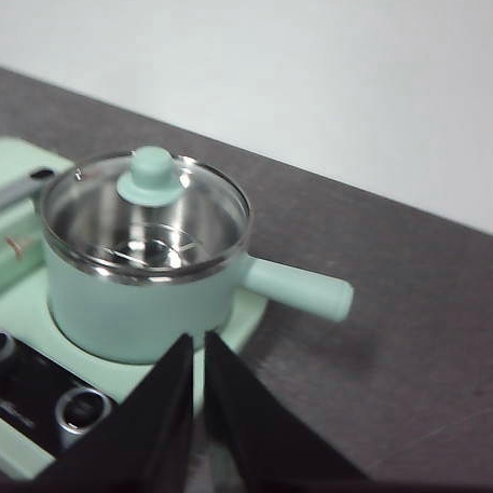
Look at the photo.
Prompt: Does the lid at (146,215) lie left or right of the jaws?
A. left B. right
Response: A.

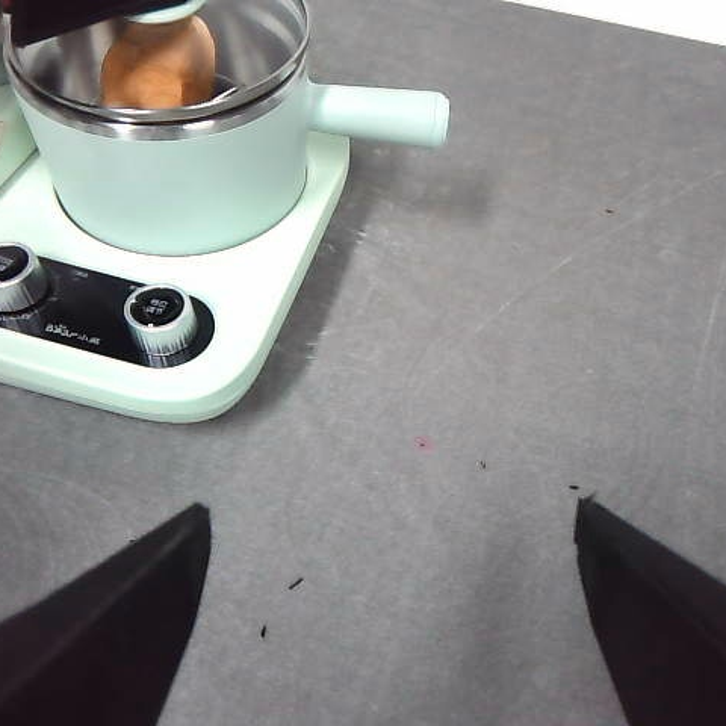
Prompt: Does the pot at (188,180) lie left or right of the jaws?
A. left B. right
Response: A.

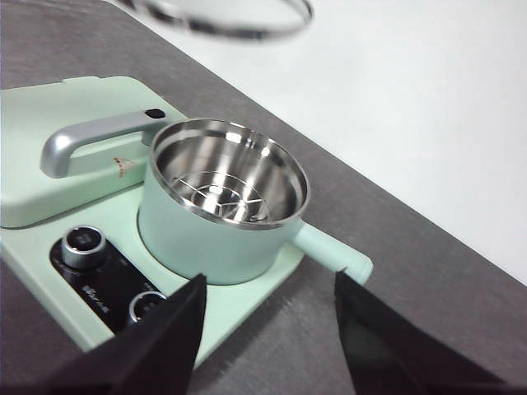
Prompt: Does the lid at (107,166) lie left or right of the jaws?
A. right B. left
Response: B.

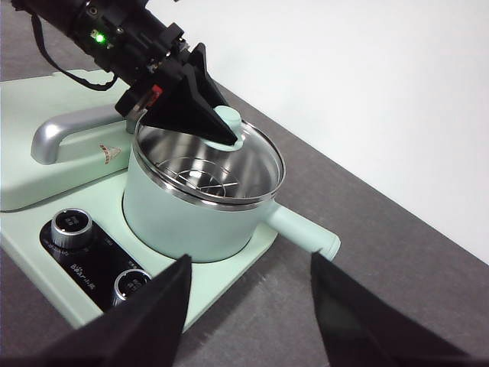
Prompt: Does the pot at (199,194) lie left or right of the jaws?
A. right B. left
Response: B.

